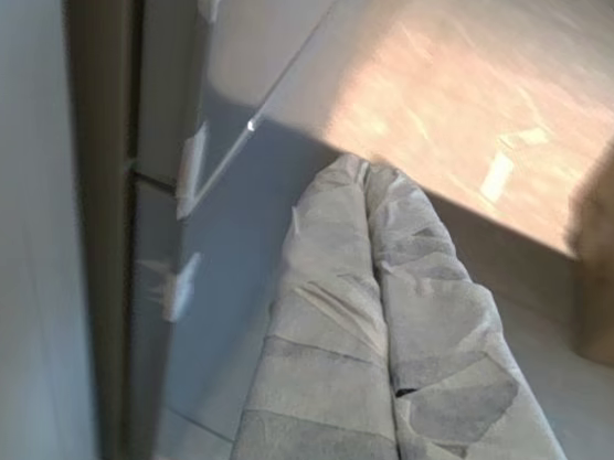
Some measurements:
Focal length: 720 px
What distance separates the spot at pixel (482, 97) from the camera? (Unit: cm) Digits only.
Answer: 209.8
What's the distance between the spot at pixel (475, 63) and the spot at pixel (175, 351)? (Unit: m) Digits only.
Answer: 1.625
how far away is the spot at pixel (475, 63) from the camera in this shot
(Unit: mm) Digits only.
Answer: 2183
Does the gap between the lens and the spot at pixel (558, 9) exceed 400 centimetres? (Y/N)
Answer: N.
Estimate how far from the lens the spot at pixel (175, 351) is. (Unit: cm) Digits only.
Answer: 84.7
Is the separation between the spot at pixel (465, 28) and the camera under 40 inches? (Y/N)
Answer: N.
